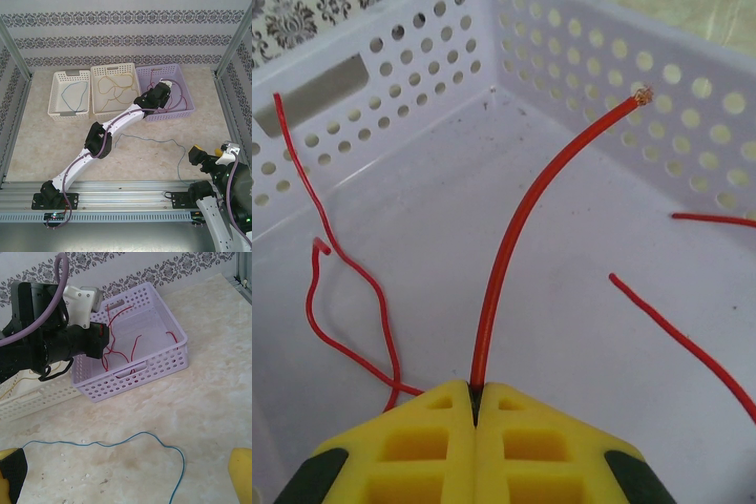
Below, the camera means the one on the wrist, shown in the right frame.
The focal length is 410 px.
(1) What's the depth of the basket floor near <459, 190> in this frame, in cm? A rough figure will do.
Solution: ~25 centimeters
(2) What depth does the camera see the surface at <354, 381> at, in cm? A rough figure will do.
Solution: ~19 centimeters
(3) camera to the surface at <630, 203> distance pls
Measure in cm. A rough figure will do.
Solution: ~23 centimeters
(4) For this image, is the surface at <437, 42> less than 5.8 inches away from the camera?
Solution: no
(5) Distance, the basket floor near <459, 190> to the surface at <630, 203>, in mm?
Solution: ~97 millimeters
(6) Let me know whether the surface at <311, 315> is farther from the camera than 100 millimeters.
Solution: yes
